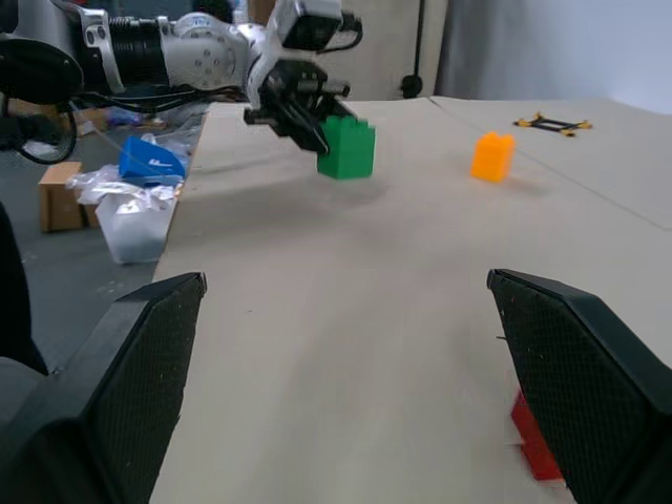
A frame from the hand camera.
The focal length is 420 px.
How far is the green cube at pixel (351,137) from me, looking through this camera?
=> 35.7 centimeters
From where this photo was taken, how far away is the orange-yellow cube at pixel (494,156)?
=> 41.5 centimeters
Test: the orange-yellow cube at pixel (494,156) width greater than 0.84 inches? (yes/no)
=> Yes
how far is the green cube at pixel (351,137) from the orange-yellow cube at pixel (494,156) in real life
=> 15.7 centimeters
